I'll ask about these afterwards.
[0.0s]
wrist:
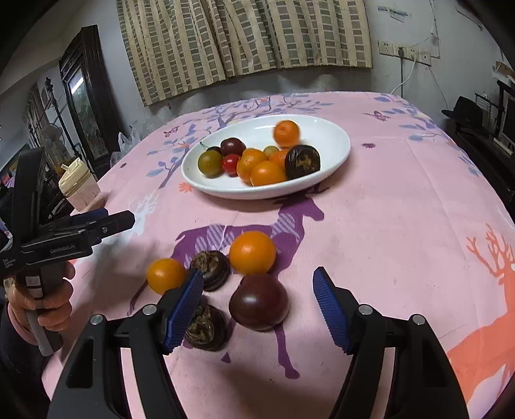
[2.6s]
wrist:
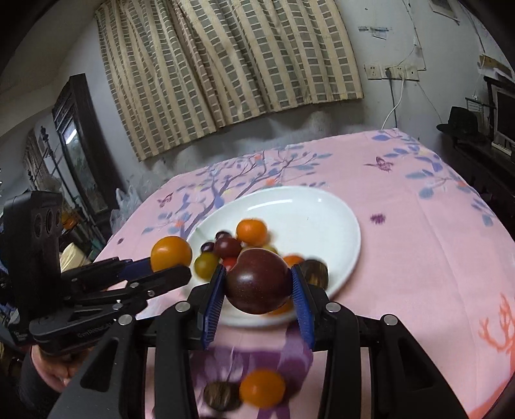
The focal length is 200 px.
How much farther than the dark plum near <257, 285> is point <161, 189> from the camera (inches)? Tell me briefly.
By about 22.9 in.

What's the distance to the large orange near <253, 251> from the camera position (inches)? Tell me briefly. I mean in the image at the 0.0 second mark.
5.9 in.

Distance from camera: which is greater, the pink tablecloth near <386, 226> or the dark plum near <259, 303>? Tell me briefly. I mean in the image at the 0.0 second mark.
The pink tablecloth.

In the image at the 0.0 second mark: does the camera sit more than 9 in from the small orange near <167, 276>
No

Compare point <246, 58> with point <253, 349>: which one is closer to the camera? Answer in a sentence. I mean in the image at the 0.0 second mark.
Point <253, 349> is nearer the lens.

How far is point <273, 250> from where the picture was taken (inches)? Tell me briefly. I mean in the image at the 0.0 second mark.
About 6.2 in from the camera.

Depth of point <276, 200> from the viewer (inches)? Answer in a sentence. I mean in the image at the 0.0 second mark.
It's roughly 8.9 in from the lens.

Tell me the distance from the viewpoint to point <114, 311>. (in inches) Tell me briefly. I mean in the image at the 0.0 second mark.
Maybe 6.2 in.

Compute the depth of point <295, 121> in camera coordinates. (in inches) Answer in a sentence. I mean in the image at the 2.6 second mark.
The camera is 37.6 in from point <295, 121>.

